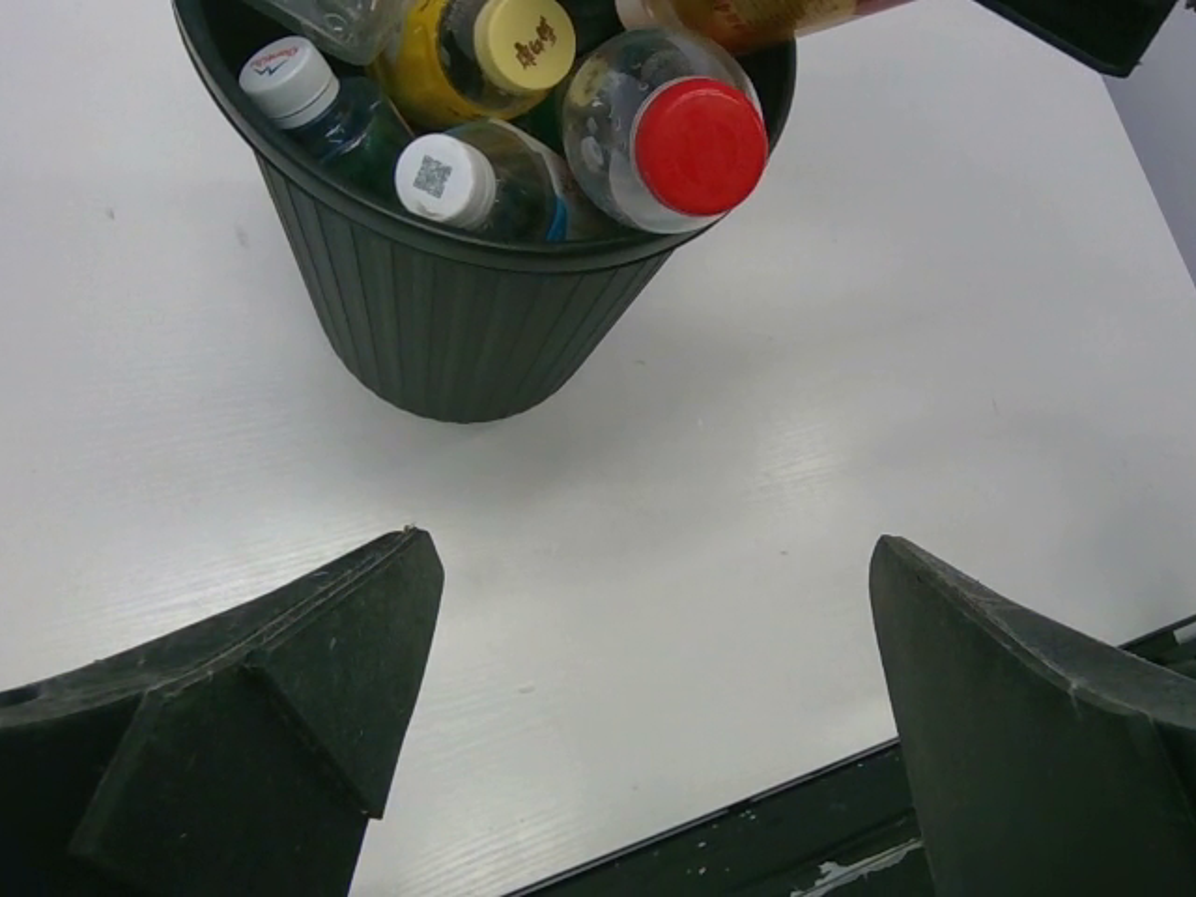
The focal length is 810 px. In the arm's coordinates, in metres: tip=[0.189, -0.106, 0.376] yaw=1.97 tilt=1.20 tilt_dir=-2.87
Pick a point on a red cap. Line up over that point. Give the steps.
Red cap: pixel (701, 148)
Going straight down, the gripper lands at: (479, 652)
Offset right in the picture ~ 0.014 m
Offset up in the picture ~ 0.097 m
Picture right, in the arm's axes = (cos(yaw), sin(yaw)) = (cos(1.97), sin(1.97)) = (-0.389, 0.921)
Picture up, in the arm's axes = (-sin(yaw), cos(yaw)) = (-0.921, -0.389)
Move = offset right * picture right + offset up * picture up = 0.014 * (-0.389, 0.921) + 0.097 * (-0.921, -0.389) = (-0.095, -0.025) m
Target = tip + move = (0.189, -0.106) + (-0.095, -0.025) = (0.094, -0.131) m
Distance to move = sqrt((-0.095)**2 + (-0.025)**2) = 0.098 m
Lined up already (within 0.02 m)? 0.098 >= 0.02, so no
